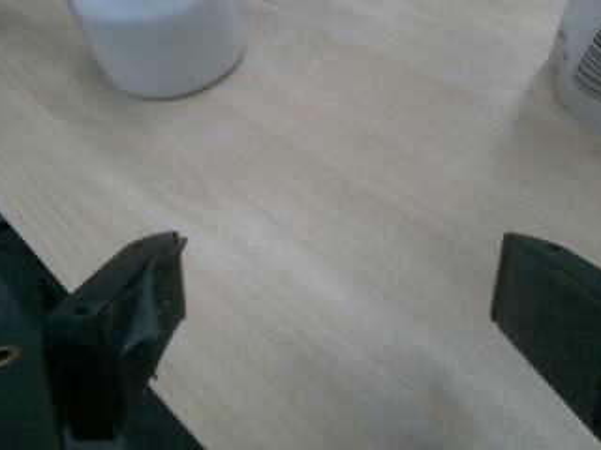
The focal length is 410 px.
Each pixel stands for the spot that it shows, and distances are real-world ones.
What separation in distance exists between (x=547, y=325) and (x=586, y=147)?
13.4 centimetres

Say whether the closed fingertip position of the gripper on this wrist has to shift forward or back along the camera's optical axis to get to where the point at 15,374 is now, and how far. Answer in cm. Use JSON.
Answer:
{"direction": "back", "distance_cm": 5.6}

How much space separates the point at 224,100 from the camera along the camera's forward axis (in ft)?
0.686

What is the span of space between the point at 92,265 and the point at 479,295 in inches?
5.68

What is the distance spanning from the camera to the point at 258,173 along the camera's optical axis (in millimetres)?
179

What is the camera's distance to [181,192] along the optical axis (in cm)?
17.7

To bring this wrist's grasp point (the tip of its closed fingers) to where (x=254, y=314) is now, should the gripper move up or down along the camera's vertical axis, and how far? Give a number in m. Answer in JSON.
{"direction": "down", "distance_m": 0.025}

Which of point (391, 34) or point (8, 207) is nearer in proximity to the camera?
point (8, 207)

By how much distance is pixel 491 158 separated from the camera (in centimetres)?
17.3

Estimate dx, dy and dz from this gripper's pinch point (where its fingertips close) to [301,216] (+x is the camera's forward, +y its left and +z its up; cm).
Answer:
(5.2, 0.8, 1.0)

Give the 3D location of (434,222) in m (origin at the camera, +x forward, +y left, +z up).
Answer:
(0.157, -0.052, 0.001)

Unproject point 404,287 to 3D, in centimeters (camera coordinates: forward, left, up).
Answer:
(14.3, -3.6, -2.2)

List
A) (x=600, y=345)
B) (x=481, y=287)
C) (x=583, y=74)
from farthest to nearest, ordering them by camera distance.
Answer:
1. (x=583, y=74)
2. (x=481, y=287)
3. (x=600, y=345)

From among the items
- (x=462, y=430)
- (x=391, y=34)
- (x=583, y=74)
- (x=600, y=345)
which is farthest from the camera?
(x=391, y=34)

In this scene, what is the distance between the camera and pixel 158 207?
17.4 centimetres

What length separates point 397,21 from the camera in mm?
237

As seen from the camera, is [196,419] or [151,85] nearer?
[196,419]

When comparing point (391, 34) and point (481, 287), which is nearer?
point (481, 287)

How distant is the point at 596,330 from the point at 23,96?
275mm

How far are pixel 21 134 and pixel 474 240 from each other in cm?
22.2

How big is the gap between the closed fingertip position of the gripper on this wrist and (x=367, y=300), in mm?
38

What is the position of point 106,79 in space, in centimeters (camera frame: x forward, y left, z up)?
(23.0, 11.0, 8.2)

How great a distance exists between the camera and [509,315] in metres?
0.087

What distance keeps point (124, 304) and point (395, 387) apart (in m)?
0.089

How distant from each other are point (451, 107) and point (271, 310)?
12.9cm

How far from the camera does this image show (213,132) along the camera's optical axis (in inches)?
7.73

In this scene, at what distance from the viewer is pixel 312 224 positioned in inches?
6.37
